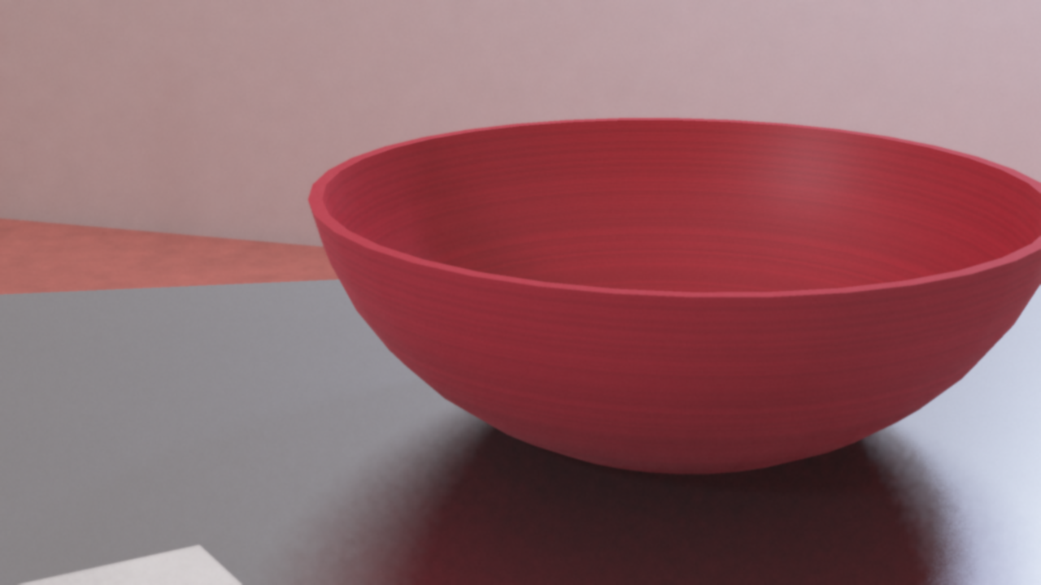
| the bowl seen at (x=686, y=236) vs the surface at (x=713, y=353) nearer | the surface at (x=713, y=353) |
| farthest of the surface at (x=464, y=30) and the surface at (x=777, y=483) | the surface at (x=464, y=30) |
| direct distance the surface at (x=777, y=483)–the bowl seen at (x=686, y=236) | 10.8 cm |
